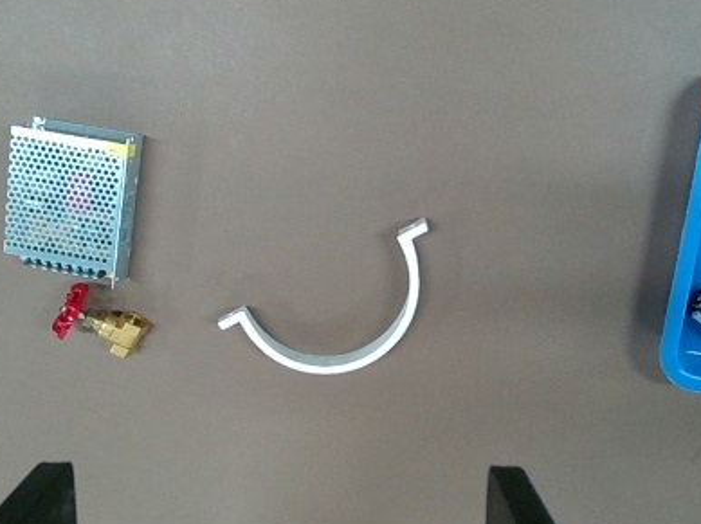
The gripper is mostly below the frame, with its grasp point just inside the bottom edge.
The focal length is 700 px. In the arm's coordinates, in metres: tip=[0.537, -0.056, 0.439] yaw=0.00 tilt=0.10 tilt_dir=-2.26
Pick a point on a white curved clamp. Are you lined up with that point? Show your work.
White curved clamp: pixel (345, 362)
Spot straight below the gripper: (347, 224)
Error right in the image ≈ -0.003 m
Error up in the image ≈ -0.120 m
Image right, in the arm's axes = (cos(yaw), sin(yaw)) = (cos(0.00), sin(0.00)) = (1.000, 0.000)
Image up, in the arm's axes = (-sin(yaw), cos(yaw)) = (0.000, 1.000)
Move = error right × image right + error up × image up = -0.003 × (1.000, 0.000) + (-0.120) × (0.000, 1.000) = (-0.003, -0.120) m
New position = tip + move = (0.537, -0.056) + (-0.003, -0.120) = (0.534, -0.176) m
Distance to move = √((-0.003)² + (-0.120)²) = 0.120 m
Lined up (within 0.02 m)? 0.120 ≥ 0.02, so no
